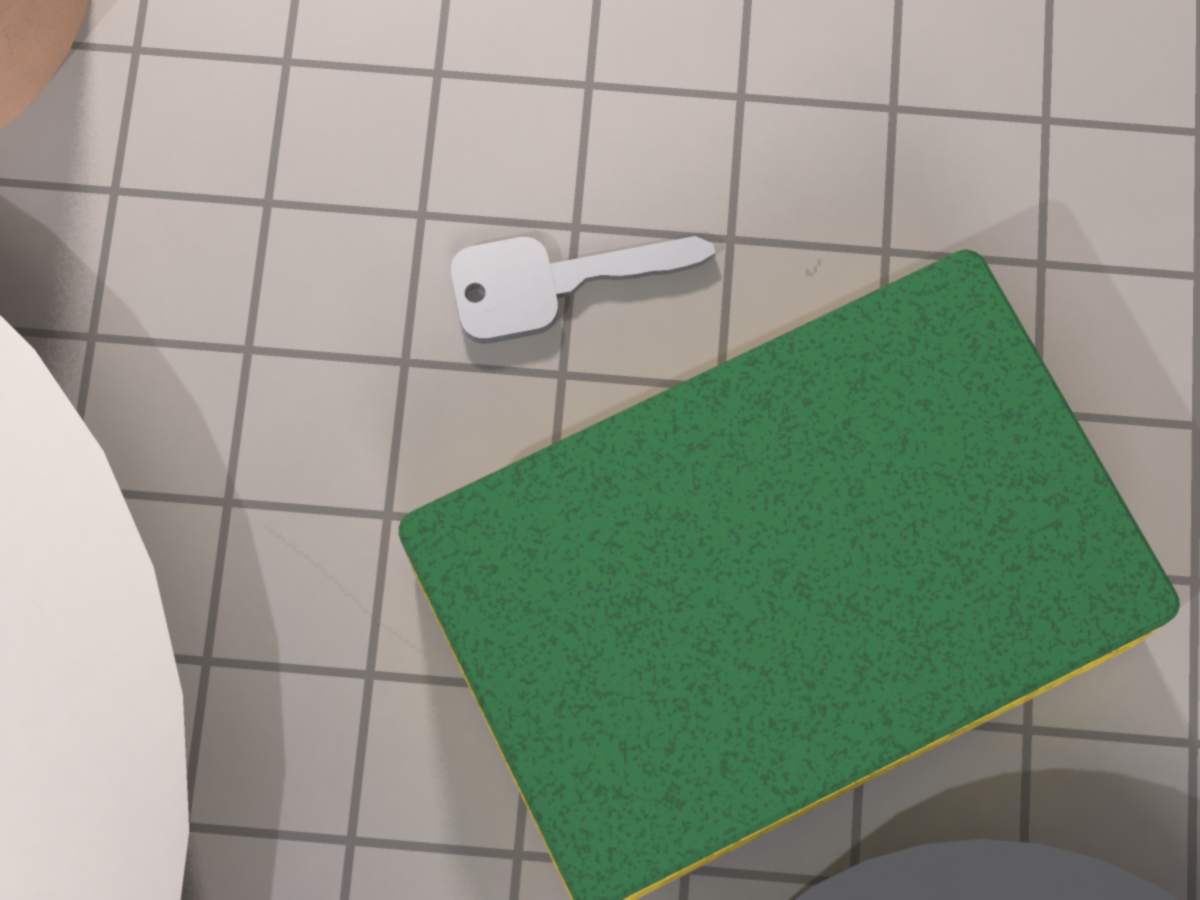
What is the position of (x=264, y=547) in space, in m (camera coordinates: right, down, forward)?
(-0.062, 0.018, 0.386)

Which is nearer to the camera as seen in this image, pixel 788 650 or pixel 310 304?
pixel 788 650

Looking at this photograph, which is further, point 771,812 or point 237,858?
point 237,858

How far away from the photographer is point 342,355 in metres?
0.396

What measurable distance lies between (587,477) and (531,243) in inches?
2.33

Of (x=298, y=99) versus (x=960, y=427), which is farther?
(x=298, y=99)

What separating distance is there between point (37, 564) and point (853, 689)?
0.143 m

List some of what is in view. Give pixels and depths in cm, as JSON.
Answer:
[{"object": "sponge", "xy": [783, 578], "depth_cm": 35.5}]

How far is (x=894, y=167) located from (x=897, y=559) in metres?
0.089

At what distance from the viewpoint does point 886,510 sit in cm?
35.8

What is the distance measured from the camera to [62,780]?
360 millimetres

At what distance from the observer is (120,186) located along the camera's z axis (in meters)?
0.404

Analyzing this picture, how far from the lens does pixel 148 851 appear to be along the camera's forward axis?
13.86 inches

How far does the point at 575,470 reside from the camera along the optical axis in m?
0.360

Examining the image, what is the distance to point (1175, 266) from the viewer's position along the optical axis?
1.314 feet

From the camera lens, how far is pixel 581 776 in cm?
34.6

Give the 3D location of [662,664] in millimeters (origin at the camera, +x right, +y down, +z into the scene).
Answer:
(10, 36, 351)

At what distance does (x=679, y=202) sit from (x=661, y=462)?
2.61 inches
